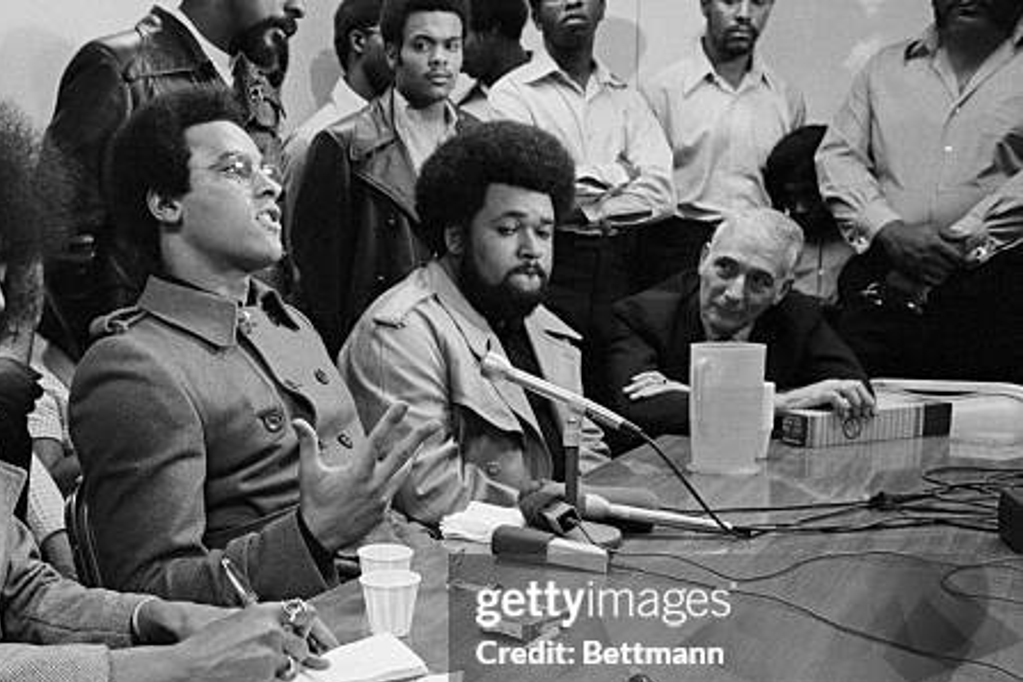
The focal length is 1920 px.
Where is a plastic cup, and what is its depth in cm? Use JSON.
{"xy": [726, 406], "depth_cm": 312.5}
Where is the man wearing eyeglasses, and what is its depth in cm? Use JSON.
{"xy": [216, 383], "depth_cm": 273.4}
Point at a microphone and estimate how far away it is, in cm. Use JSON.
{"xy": [554, 392], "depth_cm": 250.0}
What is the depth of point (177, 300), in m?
2.80
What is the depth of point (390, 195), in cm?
448.7
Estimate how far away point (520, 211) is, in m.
3.42
